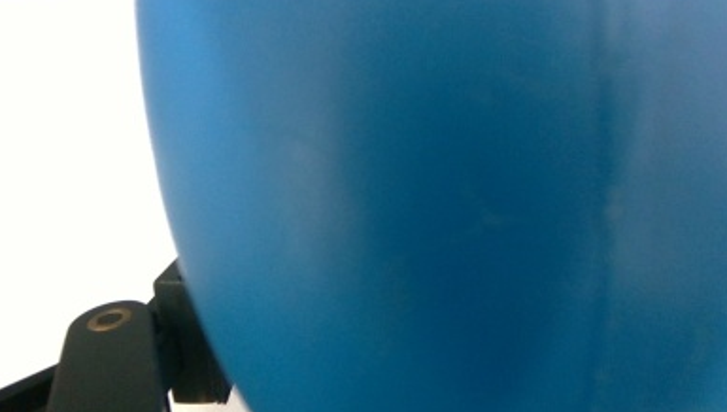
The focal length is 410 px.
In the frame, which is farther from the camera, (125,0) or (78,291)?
(125,0)

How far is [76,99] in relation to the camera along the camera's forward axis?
0.772 ft

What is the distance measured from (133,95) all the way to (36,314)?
126 millimetres

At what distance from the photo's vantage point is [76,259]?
18.7 cm

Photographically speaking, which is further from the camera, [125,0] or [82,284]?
[125,0]

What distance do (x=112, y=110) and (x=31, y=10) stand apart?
120 millimetres

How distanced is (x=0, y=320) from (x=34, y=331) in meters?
0.02

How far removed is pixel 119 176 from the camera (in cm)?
21.0

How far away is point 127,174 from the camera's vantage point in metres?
0.21

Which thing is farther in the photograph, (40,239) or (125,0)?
(125,0)

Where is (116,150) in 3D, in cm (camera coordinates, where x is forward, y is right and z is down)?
(21.8, -13.2, -3.0)

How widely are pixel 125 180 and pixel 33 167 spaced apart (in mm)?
51

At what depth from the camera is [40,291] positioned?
180 millimetres

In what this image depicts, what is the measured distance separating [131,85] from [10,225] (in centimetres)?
9.7

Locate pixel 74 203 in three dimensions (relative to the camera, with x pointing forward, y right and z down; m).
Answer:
(0.202, -0.143, -0.001)

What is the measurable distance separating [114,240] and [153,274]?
0.03 metres

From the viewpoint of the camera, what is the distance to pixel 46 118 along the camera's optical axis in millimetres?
228

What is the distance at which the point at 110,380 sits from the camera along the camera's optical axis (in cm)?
5.6

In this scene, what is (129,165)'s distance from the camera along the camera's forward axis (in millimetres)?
213

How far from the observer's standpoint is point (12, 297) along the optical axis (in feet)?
0.59

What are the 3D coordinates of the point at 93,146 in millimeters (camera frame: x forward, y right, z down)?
(219, -144, -32)
